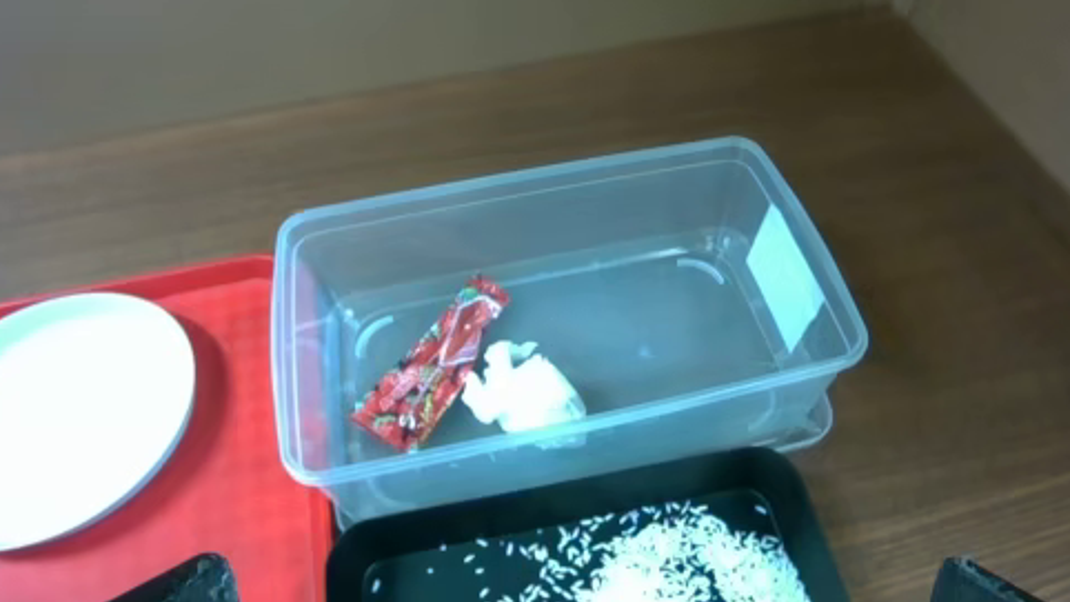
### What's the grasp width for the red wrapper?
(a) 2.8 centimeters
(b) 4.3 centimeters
b

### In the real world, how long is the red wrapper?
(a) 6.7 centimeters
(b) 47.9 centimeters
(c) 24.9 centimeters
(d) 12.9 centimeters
d

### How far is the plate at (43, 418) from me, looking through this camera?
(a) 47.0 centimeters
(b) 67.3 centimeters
a

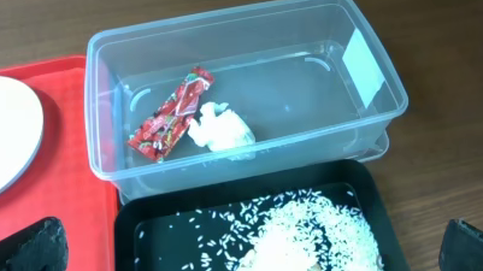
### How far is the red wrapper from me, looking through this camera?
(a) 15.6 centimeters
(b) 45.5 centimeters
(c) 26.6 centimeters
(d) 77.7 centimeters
b

